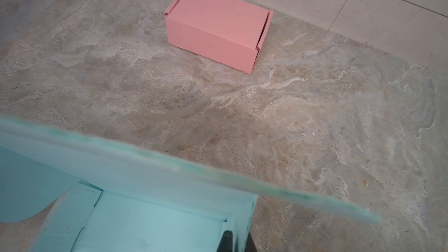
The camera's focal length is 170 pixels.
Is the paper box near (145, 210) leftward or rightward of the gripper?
From what I can see, left.

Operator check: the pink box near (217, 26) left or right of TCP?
It's left for the pink box near (217, 26).

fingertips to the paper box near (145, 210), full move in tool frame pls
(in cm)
It's 9.4 centimeters to the left, 5.7 centimeters down and 7.4 centimeters forward in the gripper's frame.

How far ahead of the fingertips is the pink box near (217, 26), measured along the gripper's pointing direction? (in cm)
About 25.0 centimeters along the axis.

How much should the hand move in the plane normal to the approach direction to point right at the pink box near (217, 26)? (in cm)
The sideways and vertical offset from the gripper's axis to the pink box near (217, 26) is 2.0 centimeters to the left and 12.1 centimeters up.

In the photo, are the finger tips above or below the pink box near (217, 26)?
In the photo, the finger tips are below the pink box near (217, 26).

